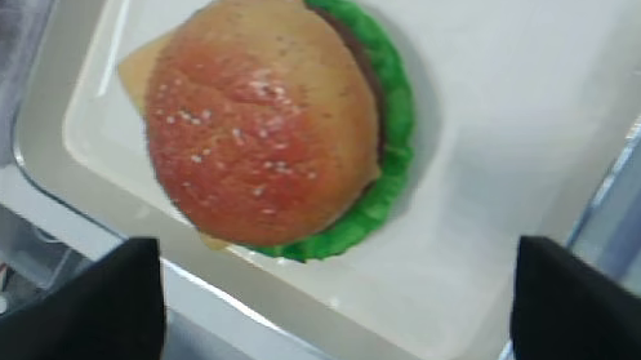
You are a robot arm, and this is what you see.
Planning a pinch grasp: is the bun near (262, 110) narrower than the 52 millimetres finger gap?
no

How far does the camera sit from the bun near (262, 110)?
209 millimetres

